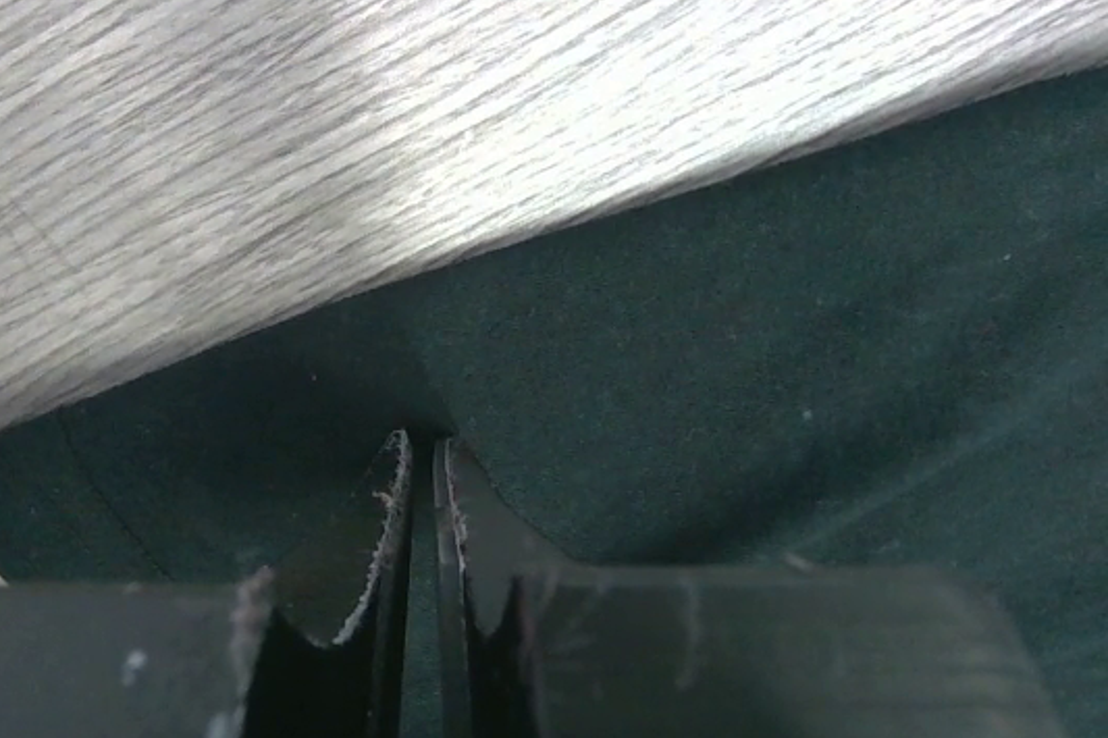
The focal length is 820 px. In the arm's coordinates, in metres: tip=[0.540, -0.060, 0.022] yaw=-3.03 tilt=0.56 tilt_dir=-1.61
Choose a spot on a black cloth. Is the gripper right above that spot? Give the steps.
Black cloth: pixel (832, 356)
Going straight down, the gripper lands at: (426, 450)
Gap right in the image ≈ 0.074 m
Gap up in the image ≈ 0.017 m
Image right, in the arm's axes = (cos(yaw), sin(yaw)) = (cos(-3.03), sin(-3.03)) = (-0.994, -0.111)
Image up, in the arm's axes = (-sin(yaw), cos(yaw)) = (0.111, -0.994)
Move = gap right × image right + gap up × image up = 0.074 × (-0.994, -0.111) + 0.017 × (0.111, -0.994) = (-0.072, -0.025) m
Target = tip + move = (0.540, -0.060) + (-0.072, -0.025) = (0.468, -0.085) m
Distance to move = √((-0.072)² + (-0.025)²) = 0.076 m
Lined up (within 0.02 m)? 0.076 ≥ 0.02, so no
